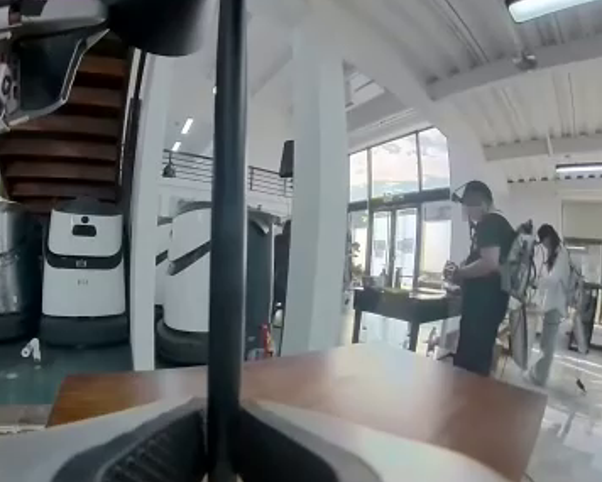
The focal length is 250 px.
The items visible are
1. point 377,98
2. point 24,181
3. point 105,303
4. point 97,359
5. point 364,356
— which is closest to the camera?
point 364,356

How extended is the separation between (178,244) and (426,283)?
21.692ft

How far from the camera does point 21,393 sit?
608 mm

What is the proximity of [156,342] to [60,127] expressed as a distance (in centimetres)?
202.1

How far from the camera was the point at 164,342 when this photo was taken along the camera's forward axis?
135.0cm

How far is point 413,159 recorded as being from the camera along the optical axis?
7.095m

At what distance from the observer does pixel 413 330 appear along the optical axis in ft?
4.731

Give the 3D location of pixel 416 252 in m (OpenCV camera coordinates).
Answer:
(3.117, 0.266, 6.941)

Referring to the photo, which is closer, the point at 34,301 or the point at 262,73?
the point at 34,301

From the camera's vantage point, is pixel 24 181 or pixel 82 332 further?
pixel 24 181

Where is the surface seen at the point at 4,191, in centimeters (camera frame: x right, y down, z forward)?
(-286.4, -64.1, 145.5)

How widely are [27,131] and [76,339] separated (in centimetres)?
188.1

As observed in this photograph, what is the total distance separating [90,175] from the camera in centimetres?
195.6

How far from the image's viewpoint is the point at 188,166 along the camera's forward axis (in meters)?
6.685

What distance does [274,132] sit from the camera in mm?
7839

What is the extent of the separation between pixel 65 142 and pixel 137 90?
0.879 m

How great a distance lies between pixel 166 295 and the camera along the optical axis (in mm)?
1447

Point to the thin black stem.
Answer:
[227,264]
